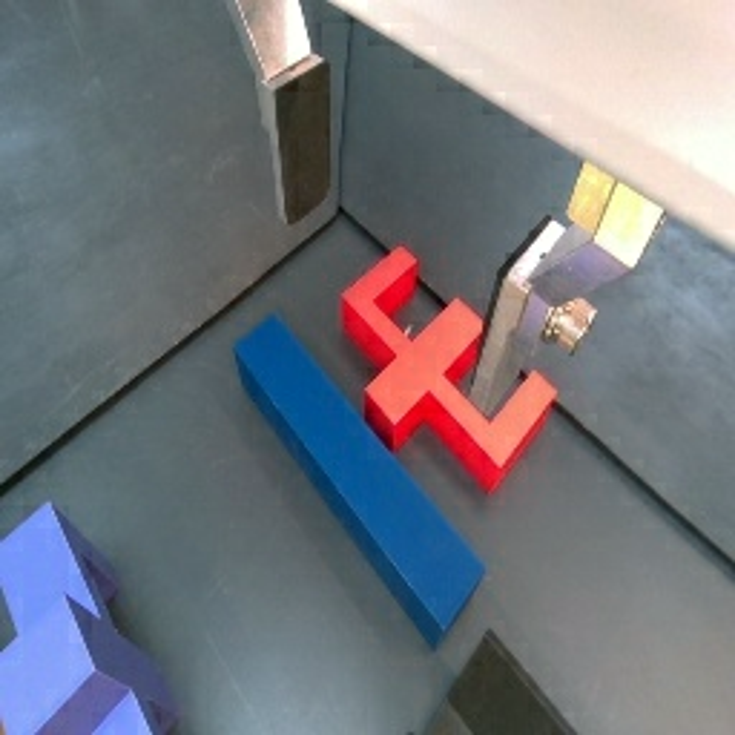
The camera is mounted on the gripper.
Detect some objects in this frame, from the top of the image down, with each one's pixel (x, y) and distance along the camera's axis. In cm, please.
red block: [417, 380]; 31.8 cm
blue rectangular block: [409, 544]; 25.7 cm
purple block: [44, 558]; 22.1 cm
purple block: [73, 673]; 16.8 cm

